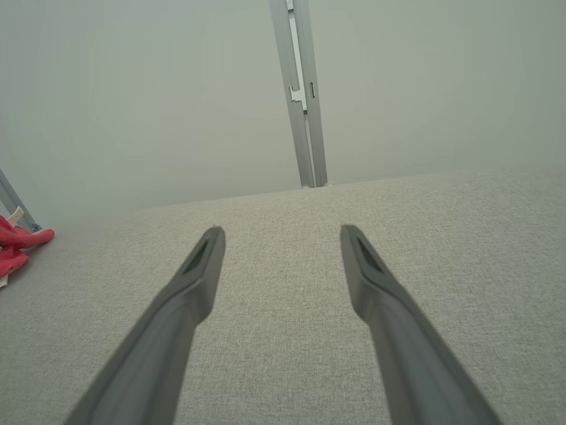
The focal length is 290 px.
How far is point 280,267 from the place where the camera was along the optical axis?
317 millimetres

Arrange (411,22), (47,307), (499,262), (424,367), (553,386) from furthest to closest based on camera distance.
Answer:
(411,22), (47,307), (499,262), (553,386), (424,367)

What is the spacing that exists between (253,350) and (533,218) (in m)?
0.331

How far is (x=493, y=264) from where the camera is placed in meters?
0.273

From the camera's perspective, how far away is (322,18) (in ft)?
2.052

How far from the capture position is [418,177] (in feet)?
1.527

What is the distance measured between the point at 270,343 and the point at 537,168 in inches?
18.41

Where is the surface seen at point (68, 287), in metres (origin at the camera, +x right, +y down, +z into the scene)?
(-0.273, 0.096, 0.357)

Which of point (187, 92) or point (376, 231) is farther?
point (187, 92)

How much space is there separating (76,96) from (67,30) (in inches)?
6.25

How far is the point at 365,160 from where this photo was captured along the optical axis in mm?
766

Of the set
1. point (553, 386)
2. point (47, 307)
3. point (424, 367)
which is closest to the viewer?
point (424, 367)

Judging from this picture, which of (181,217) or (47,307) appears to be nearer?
(47,307)

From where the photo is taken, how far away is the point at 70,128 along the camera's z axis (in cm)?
80.0

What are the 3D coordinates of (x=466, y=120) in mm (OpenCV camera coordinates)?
(433, -217, 692)

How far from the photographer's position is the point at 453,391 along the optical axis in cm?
5.7

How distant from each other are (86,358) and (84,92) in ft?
2.466

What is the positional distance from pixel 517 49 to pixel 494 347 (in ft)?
2.268

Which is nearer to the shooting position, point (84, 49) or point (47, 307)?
point (47, 307)

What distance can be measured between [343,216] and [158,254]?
0.829 ft

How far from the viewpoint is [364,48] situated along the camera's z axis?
644 millimetres

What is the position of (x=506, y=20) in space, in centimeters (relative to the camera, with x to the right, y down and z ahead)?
(46.1, -39.5, 59.0)

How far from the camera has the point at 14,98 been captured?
30.37 inches
